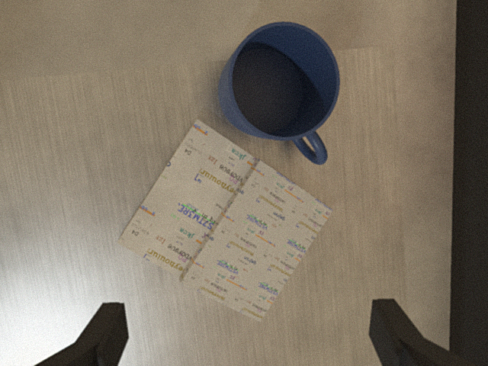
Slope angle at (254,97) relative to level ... 0°
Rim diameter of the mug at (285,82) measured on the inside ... 8.7 centimeters
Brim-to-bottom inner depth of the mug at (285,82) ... 7.7 centimeters
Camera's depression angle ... 77°
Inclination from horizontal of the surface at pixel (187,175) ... 0°
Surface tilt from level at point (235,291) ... 8°
